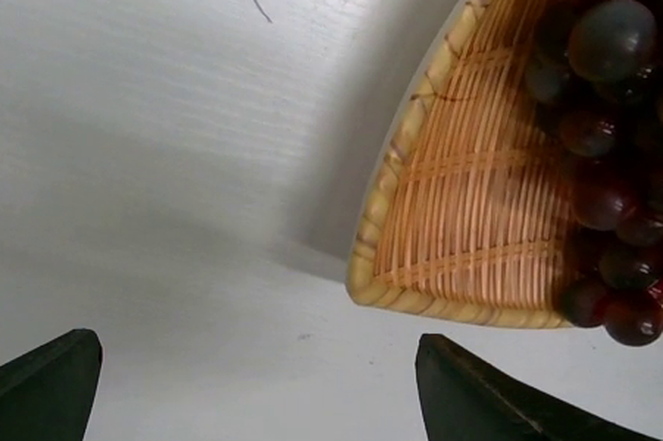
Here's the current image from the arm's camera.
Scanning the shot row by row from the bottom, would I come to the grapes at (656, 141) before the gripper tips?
No.
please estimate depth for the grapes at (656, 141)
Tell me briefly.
Somewhere near 17.1 cm.
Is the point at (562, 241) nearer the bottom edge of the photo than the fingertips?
No.
